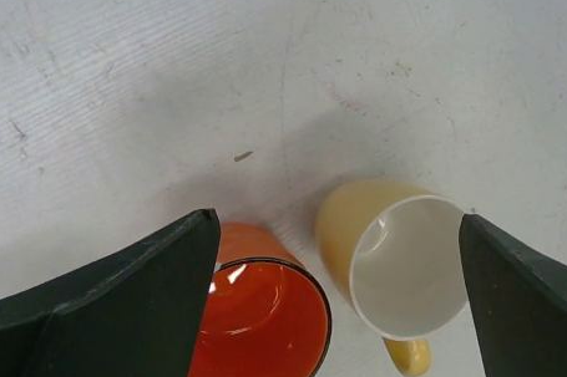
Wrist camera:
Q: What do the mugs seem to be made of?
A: Glazed ceramic
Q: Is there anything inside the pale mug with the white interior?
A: No, it looks empty.
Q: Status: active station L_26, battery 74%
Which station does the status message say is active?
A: L_26
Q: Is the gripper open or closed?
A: Open
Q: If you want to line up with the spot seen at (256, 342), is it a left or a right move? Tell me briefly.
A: Left, judging by the image.
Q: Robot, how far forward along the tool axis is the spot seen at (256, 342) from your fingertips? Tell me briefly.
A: 0.028 metres along the approach axis.
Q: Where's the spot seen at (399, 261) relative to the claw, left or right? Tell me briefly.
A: It's right for the spot seen at (399, 261).
